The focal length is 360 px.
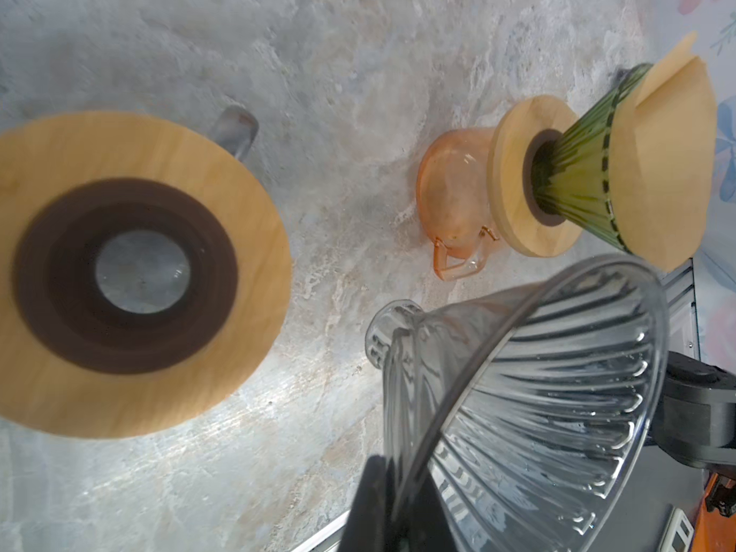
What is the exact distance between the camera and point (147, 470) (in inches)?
9.05

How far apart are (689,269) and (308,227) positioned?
0.65 m

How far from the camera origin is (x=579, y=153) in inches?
7.00

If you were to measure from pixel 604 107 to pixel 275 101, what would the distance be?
0.650ft

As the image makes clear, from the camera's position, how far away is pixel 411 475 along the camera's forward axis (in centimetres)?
7.2

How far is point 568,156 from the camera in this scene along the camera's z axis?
191mm

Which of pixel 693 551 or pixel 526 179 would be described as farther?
pixel 693 551

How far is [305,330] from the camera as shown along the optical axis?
0.27 meters

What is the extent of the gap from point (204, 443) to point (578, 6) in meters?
0.54

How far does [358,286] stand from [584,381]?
0.601 feet

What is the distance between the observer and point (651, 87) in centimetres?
17.6

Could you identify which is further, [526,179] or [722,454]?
[722,454]

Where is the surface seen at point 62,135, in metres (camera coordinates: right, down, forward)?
(-0.090, -0.039, 0.116)

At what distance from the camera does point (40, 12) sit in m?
0.20

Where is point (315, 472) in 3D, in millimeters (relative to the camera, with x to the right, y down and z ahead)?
(-38, 138, 278)

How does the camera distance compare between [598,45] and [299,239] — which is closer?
[299,239]

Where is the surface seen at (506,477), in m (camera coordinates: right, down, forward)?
(0.052, 0.070, 0.131)

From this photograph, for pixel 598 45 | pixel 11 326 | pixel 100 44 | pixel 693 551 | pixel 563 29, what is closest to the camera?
pixel 11 326

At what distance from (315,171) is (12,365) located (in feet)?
0.61

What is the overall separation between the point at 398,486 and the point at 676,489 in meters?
0.77

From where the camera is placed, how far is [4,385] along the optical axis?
4.49 inches

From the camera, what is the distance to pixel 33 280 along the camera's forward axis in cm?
11.5

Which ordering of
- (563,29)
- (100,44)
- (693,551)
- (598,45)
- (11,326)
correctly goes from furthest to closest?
(693,551), (598,45), (563,29), (100,44), (11,326)
